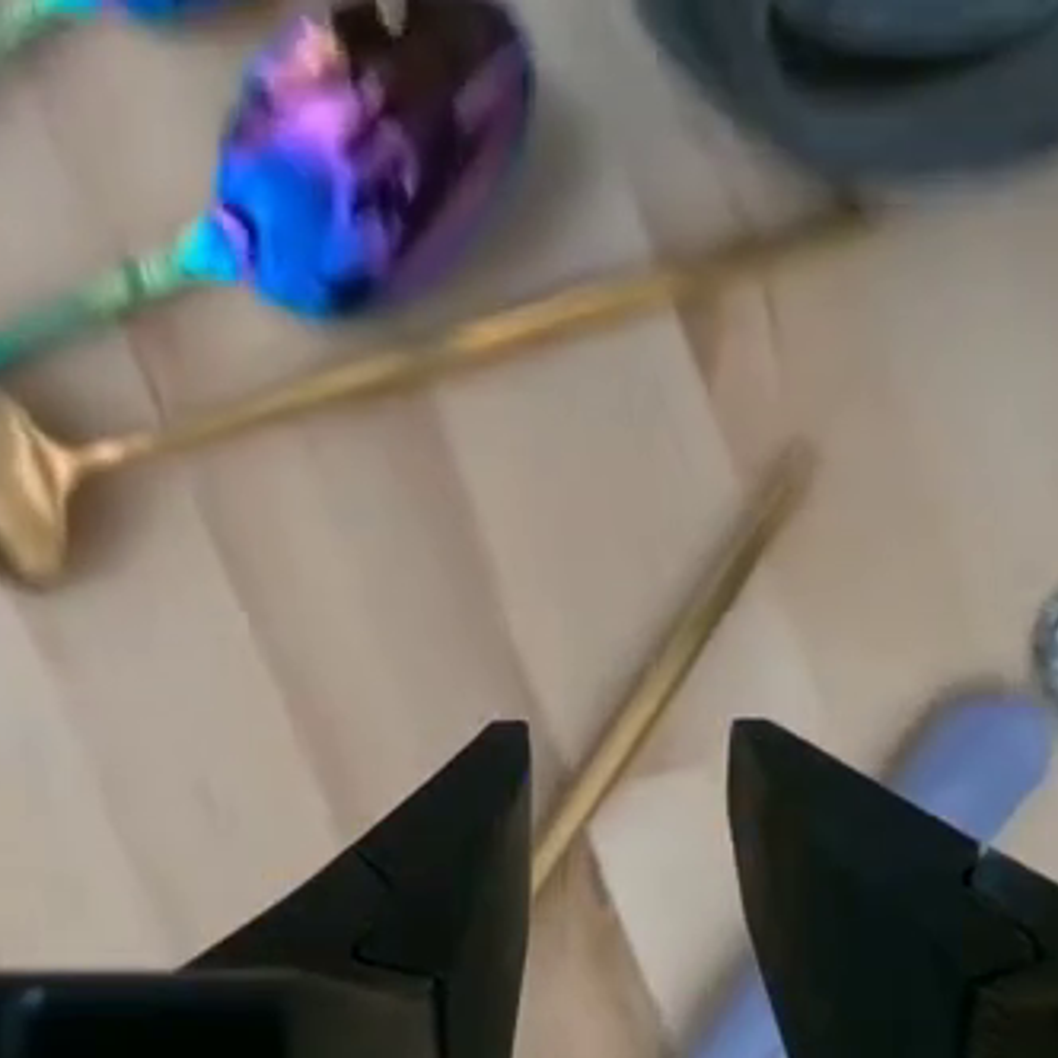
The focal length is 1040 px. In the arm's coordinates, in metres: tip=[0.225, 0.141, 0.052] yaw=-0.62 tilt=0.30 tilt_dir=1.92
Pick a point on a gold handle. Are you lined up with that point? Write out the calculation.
Gold handle: pixel (699, 623)
Spot straight below the gripper: (704, 620)
Offset right in the picture ~ -0.001 m
Offset up in the picture ~ -0.001 m
Picture right, in the arm's axes = (cos(yaw), sin(yaw)) = (cos(-0.62), sin(-0.62)) = (0.814, -0.581)
Picture up, in the arm's axes = (-sin(yaw), cos(yaw)) = (0.581, 0.814)
Move = offset right * picture right + offset up * picture up = -0.001 * (0.814, -0.581) + (-0.001) * (0.581, 0.814) = (-0.001, 0.000) m
Goal = tip + move = (0.225, 0.141) + (-0.001, 0.000) = (0.224, 0.141) m
Length of the move = sqrt((-0.001)**2 + 0.000**2) = 0.001 m
Lined up (within 0.02 m)? 0.001 < 0.02, so yes
